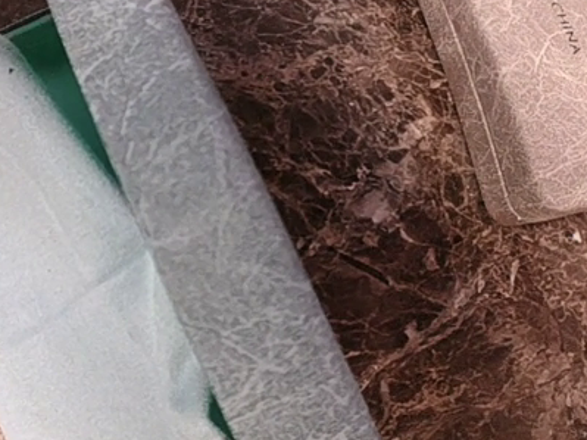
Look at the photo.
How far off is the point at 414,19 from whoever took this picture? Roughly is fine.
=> 0.17 m
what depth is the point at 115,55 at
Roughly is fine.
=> 0.07 m
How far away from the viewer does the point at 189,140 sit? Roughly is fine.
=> 0.06 m
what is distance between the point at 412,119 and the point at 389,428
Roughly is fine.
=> 0.10 m
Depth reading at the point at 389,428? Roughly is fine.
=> 0.14 m
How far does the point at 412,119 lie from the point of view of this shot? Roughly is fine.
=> 0.16 m
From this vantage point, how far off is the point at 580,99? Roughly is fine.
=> 0.13 m
